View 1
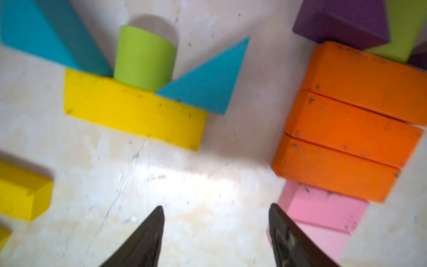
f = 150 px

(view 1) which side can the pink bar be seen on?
right
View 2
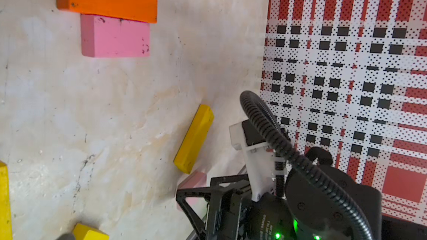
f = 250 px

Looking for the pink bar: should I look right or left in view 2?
left
